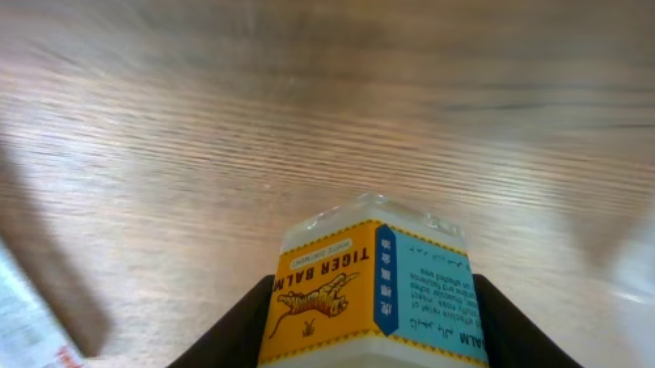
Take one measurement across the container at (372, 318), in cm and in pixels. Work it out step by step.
True size: about 3.8 cm
Opposite edges: (274, 288), (473, 288)
Apparent size = 473 - 274 = 199 px
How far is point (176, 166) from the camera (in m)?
0.14
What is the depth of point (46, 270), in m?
0.16
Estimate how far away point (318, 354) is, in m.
0.07
